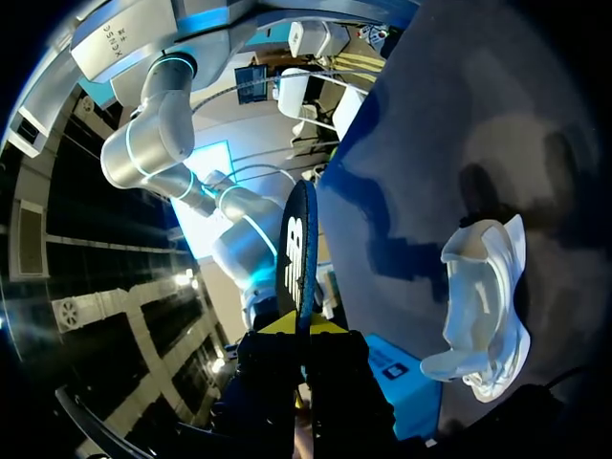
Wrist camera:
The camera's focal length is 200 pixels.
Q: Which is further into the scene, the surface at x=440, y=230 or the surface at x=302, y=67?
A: My answer is the surface at x=302, y=67.
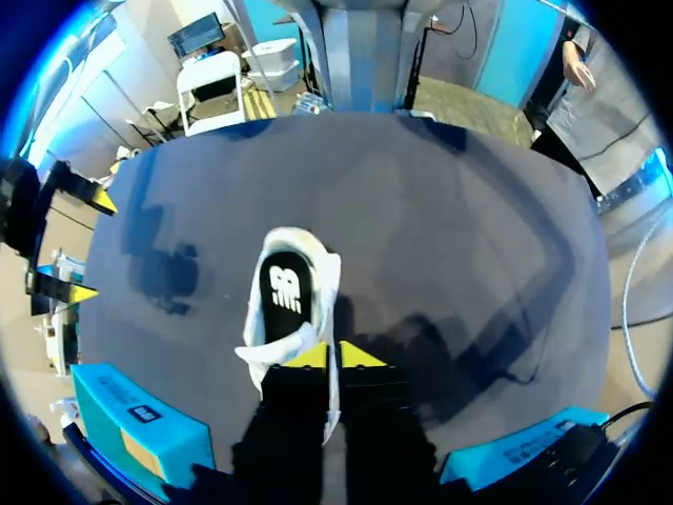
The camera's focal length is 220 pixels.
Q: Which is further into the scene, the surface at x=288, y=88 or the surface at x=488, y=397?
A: My answer is the surface at x=288, y=88.
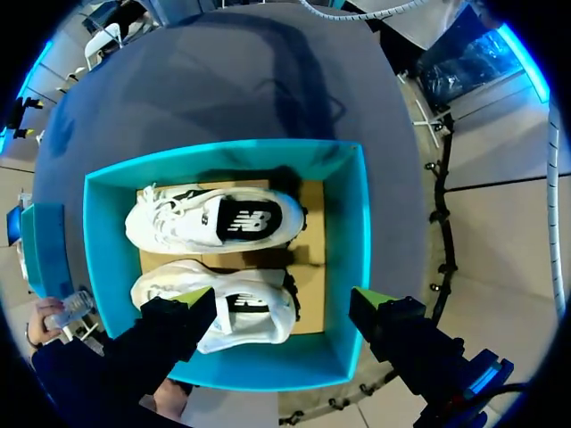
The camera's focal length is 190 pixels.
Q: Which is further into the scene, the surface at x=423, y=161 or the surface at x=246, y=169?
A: My answer is the surface at x=423, y=161.
